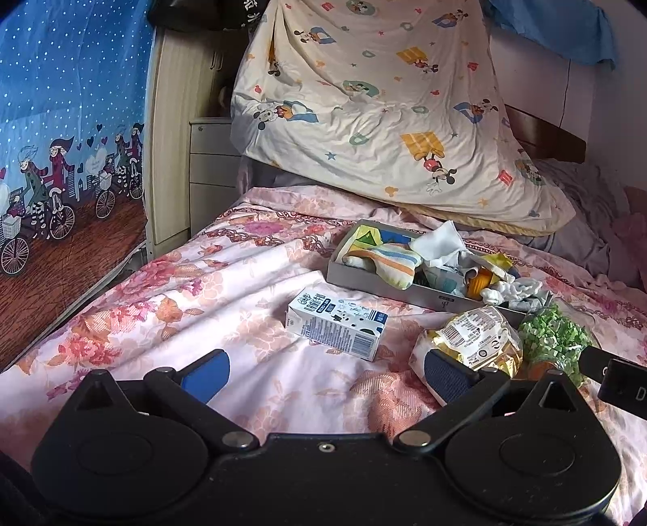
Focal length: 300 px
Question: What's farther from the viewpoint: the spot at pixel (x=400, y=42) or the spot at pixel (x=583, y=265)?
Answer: Probably the spot at pixel (x=400, y=42).

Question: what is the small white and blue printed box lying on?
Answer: a pink floral bedspread

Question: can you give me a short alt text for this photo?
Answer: a robot gripper reaches over a messy bed with a tray of small items and some packages on it.

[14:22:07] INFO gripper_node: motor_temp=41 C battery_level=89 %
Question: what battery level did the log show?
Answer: 89 %

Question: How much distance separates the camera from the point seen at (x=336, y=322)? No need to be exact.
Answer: Looks like 34 centimeters.

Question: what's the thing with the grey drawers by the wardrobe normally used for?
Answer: storing clothes and other things

